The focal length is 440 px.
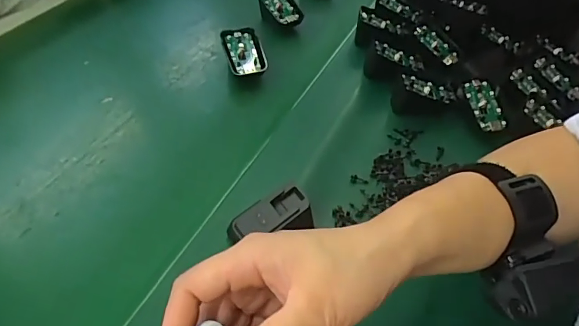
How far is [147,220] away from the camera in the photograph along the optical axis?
2.320 feet

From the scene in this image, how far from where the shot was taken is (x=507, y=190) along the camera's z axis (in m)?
0.268

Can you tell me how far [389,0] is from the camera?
0.592 m

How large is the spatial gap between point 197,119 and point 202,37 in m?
0.119

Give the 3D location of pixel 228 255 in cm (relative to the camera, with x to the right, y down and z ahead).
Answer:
(-3.0, 4.6, 21.8)

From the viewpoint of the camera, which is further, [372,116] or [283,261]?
[372,116]

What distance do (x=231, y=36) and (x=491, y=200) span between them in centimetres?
36.9

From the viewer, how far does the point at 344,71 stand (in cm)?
54.5

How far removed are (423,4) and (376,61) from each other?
0.489ft

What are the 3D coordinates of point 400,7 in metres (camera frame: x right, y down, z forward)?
(0.148, -0.208, 0.587)

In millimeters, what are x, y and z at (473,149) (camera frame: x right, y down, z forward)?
(186, -13, 445)

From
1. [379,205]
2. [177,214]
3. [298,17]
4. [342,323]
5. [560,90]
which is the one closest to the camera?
[342,323]

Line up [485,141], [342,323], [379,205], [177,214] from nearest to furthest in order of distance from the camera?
1. [342,323]
2. [379,205]
3. [485,141]
4. [177,214]

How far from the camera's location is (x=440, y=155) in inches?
17.56

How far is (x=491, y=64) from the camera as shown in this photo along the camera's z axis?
1.657 ft

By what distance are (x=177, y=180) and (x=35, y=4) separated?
0.318 meters

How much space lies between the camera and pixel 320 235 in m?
0.226

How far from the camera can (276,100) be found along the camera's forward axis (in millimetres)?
548

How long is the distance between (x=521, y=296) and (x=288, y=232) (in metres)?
0.142

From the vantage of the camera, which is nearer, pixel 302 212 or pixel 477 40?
pixel 302 212

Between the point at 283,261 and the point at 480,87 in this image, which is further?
the point at 480,87

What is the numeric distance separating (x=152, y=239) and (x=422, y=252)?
1.870ft

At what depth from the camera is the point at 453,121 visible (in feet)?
1.551
